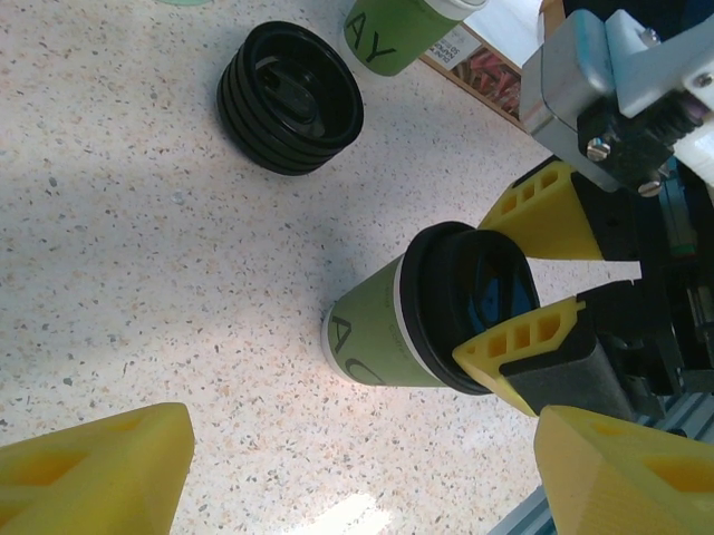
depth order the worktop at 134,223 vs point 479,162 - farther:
point 479,162
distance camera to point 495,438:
349 mm
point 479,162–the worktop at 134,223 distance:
340 mm
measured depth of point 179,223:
259 mm
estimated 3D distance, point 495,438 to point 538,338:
228 mm
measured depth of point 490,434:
347 mm
